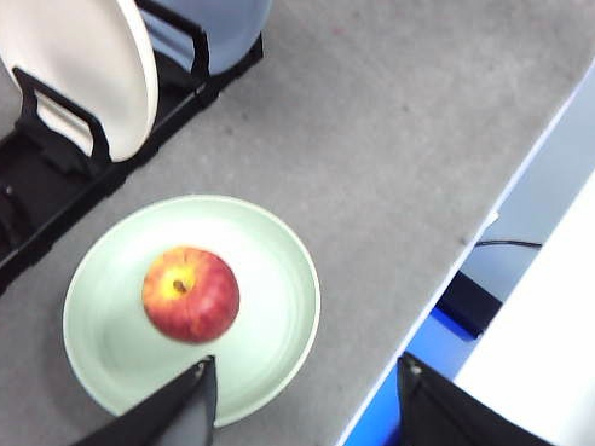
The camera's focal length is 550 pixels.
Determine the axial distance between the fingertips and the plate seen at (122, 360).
It's 0.275 metres.
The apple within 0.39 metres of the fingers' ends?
Yes
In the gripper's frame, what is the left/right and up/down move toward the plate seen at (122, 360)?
Move the gripper 0.147 metres to the left and 0.155 metres down.
